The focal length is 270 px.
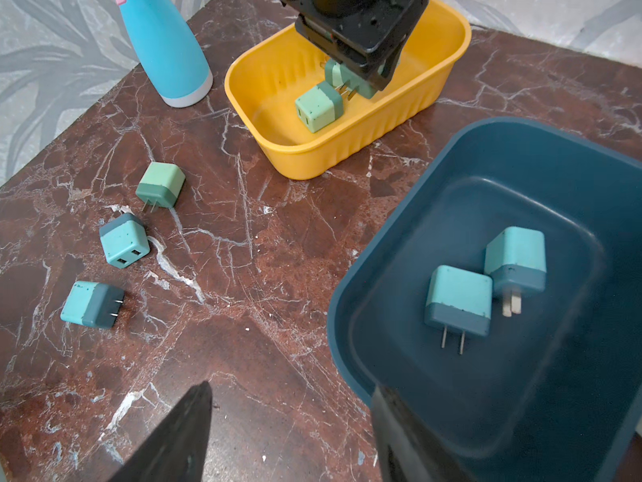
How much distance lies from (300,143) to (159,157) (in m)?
0.197

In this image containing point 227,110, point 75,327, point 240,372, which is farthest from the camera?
point 227,110

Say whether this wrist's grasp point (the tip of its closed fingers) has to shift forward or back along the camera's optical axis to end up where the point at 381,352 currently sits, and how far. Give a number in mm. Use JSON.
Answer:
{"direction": "forward", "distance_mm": 145}

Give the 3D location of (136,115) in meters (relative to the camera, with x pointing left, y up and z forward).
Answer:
(0.283, 0.180, 0.385)

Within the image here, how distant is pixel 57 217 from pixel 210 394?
1.315 feet

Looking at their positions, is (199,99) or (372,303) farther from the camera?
(199,99)

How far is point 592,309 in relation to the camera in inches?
9.40

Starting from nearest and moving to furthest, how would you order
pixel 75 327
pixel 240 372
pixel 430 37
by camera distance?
1. pixel 240 372
2. pixel 75 327
3. pixel 430 37

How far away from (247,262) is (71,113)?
46.1 cm

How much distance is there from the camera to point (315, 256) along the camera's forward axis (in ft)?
0.921

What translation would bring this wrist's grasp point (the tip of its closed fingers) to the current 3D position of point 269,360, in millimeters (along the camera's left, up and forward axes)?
(37, -52, 151)

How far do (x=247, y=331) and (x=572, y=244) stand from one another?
30.0 cm

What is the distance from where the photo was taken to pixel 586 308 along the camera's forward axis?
9.52 inches

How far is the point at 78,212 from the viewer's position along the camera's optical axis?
0.324m

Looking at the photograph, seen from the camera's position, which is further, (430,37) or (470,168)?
(430,37)

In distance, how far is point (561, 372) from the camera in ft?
0.727

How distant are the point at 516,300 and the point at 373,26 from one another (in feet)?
0.698

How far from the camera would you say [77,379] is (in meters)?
0.246

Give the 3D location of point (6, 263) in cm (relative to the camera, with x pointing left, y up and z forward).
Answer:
(40.7, -2.7, 30.3)

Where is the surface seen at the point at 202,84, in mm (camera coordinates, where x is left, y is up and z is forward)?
(171, 208, 372)

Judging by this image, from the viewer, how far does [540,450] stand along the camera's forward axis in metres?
0.191

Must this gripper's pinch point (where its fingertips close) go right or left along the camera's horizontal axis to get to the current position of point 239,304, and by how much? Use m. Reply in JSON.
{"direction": "left", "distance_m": 0.073}

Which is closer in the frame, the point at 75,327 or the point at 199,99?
the point at 75,327

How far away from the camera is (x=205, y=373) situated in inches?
9.58

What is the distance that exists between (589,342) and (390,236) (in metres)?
0.154

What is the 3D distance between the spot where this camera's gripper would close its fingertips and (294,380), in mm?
158

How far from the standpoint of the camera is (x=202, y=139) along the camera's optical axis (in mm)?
354
